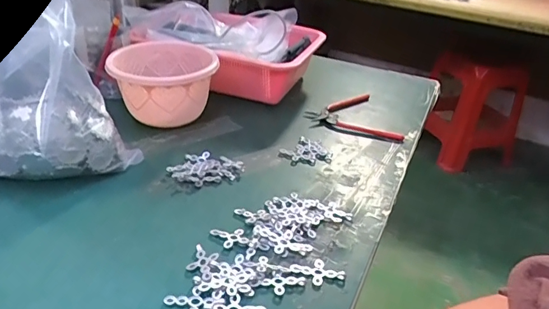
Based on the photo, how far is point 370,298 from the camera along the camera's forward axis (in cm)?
126.8

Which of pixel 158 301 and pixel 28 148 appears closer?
pixel 158 301

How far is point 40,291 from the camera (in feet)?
1.193

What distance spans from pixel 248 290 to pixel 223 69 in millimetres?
378

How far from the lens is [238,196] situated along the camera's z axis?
1.604 ft

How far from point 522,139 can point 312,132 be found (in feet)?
6.112

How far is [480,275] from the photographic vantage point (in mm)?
1427

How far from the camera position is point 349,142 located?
2.004ft

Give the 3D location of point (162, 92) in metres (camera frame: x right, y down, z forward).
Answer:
(-0.142, -0.079, 0.558)

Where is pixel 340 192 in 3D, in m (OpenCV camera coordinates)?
(0.077, 0.044, 0.511)

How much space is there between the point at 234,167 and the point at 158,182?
0.300ft

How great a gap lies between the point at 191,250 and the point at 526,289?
0.901ft

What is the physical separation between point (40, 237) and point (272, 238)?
219 millimetres

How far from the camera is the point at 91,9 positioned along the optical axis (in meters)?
0.702

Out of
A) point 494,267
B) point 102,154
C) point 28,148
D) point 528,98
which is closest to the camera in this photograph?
point 28,148

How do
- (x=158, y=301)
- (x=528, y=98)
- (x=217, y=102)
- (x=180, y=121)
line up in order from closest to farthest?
(x=158, y=301)
(x=180, y=121)
(x=217, y=102)
(x=528, y=98)

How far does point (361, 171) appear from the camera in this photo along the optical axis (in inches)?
21.49

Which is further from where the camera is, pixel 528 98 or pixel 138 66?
pixel 528 98

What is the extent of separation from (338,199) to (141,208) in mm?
216

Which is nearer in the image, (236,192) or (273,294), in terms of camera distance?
(273,294)

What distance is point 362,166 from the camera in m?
0.559

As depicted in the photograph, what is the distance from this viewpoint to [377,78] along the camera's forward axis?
0.804 metres

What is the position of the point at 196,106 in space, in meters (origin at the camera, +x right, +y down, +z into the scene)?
(-0.107, -0.066, 0.599)
